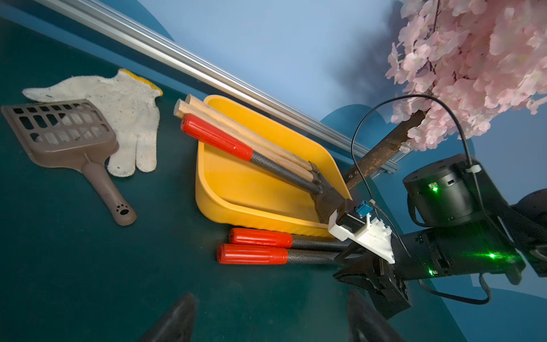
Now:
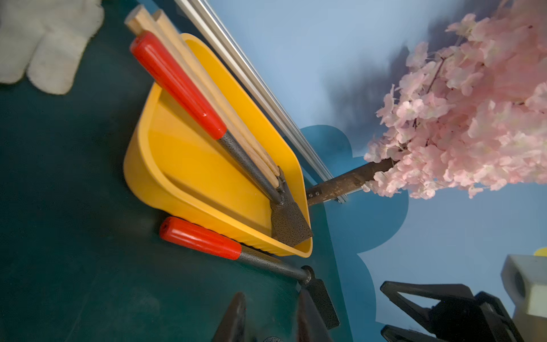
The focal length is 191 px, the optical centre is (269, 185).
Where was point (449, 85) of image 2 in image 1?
[455, 13]
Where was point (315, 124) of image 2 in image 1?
[333, 109]
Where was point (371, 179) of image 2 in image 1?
[407, 139]
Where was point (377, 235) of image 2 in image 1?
hidden
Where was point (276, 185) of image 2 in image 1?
[311, 178]
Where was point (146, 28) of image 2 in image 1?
[185, 112]
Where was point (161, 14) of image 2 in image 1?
[190, 97]
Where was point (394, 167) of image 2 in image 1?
[426, 117]
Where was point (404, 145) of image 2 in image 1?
[429, 92]
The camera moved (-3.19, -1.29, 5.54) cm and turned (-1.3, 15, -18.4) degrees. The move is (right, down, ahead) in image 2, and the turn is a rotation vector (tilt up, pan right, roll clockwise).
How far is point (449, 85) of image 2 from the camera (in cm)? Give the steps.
Match in image 1: (455, 13)
Lens distortion: small, but non-square pixels can throw off triangulation
Estimated depth ≈ 35.2 cm
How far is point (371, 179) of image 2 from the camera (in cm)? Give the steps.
Match in image 1: (407, 139)
Lens distortion: small
Corrected for the turn = (407, 139) rotated by (1.3, -15, 18.4) degrees = (349, 174)
Shift in x = 349 - 371 = -22 px
Pixels from centre = 349 - 269 = 80 px
Depth = (focal length * move right - pixels from centre * move ahead) / shift = (191 * (-3.19) - 80 * 5.54) / (-22) = (-609.29 - 443.2) / (-22) = -1052.49 / (-22) = 47.8 cm
